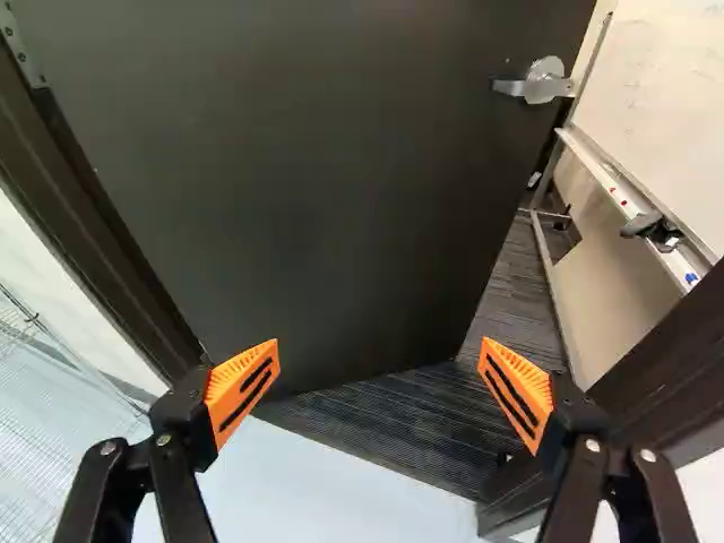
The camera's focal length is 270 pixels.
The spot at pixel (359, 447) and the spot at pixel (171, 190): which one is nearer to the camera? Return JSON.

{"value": "spot at pixel (171, 190)"}

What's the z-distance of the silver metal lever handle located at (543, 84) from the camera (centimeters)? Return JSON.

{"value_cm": 47.2}

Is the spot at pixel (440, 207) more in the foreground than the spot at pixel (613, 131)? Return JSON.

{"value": true}

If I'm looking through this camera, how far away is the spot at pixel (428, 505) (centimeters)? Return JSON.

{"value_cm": 81.6}

